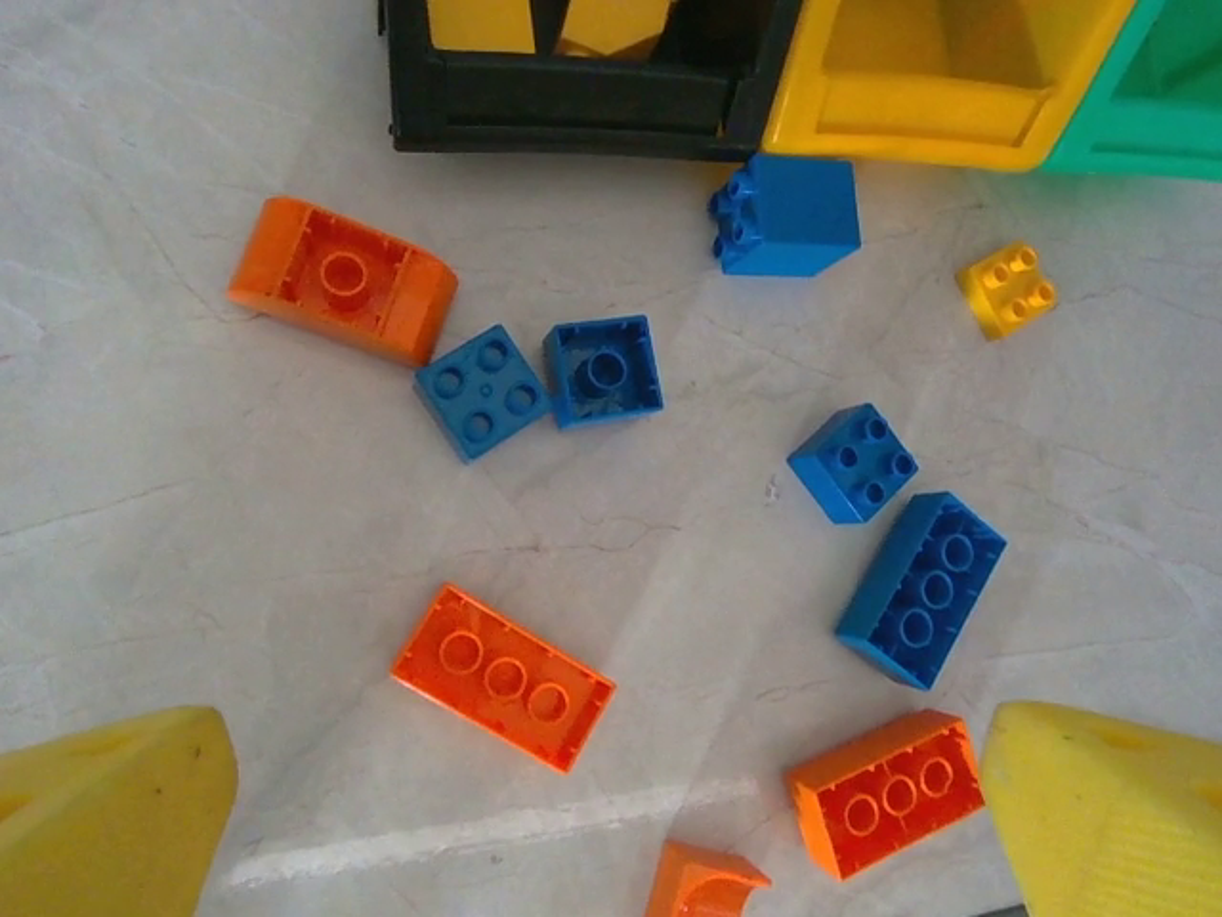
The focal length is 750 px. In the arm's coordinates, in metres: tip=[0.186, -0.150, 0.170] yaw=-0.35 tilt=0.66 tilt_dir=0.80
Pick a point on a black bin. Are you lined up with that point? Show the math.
Black bin: pixel (573, 111)
Going straight down, the gripper lands at: (459, 642)
Gap right in the picture ≈ 0.027 m
Gap up in the picture ≈ 0.161 m
Picture right, in the arm's axes = (cos(yaw), sin(yaw)) = (cos(-0.35), sin(-0.35)) = (0.939, -0.343)
Picture up, in the arm's axes = (-sin(yaw), cos(yaw)) = (0.343, 0.939)
Move = gap right × picture right + gap up × picture up = 0.027 × (0.939, -0.343) + 0.161 × (0.343, 0.939) = (0.081, 0.142) m
New position = tip + move = (0.186, -0.150) + (0.081, 0.142) = (0.267, -0.008) m
Distance to move = √(0.081² + 0.142²) = 0.163 m
Lined up (within 0.02 m)? 0.163 ≥ 0.02, so no
